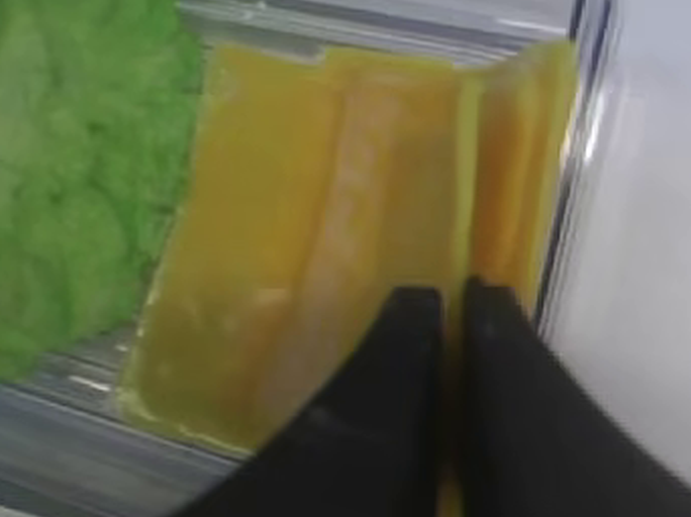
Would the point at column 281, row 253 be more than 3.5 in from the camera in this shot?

yes

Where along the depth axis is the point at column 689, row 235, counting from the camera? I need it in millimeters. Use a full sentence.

From the viewpoint of this photo, the point at column 689, row 235 is 217 mm away.

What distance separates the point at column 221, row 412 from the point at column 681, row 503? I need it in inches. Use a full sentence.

The vector from the point at column 221, row 412 to the point at column 681, row 503 has a length of 6.3 in.

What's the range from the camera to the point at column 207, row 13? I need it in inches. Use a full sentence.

Relative to the camera, the point at column 207, row 13 sits at a depth of 9.8 in.

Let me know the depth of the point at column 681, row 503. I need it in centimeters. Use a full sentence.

The camera is separated from the point at column 681, row 503 by 7.0 cm.

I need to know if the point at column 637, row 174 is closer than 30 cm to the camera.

yes

